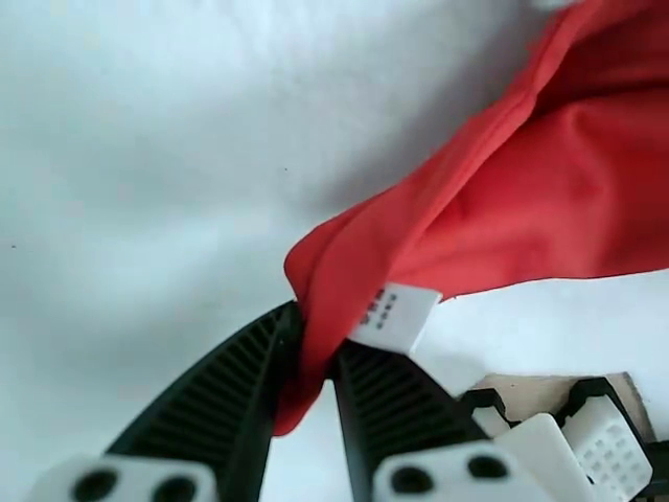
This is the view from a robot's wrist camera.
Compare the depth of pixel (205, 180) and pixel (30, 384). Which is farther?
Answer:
Pixel (30, 384)
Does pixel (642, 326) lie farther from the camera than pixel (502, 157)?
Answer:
Yes
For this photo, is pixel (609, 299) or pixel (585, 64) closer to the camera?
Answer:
Pixel (585, 64)
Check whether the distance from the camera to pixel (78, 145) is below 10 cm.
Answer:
No
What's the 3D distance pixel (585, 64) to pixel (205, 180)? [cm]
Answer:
13.9 cm
